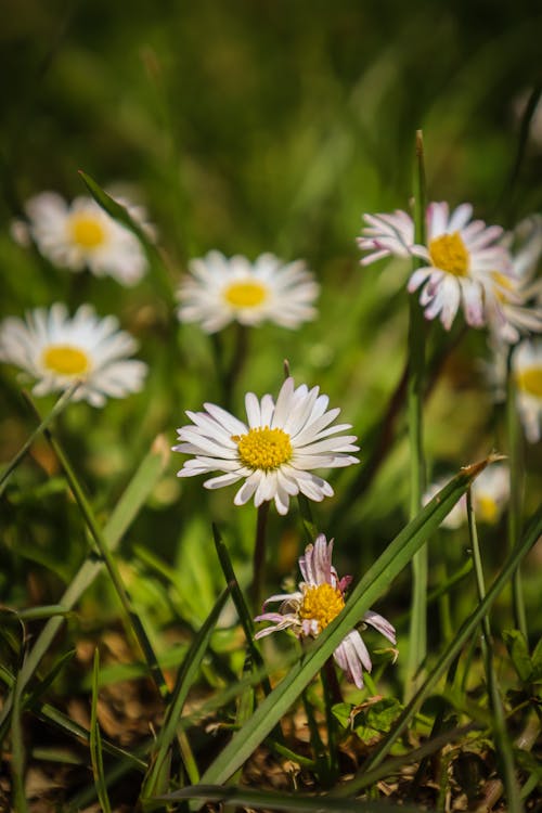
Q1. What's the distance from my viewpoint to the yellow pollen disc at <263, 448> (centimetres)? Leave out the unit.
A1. 14

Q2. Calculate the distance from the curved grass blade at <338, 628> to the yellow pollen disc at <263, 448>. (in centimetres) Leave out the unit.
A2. 2

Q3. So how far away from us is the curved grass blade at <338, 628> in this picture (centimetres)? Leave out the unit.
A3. 13

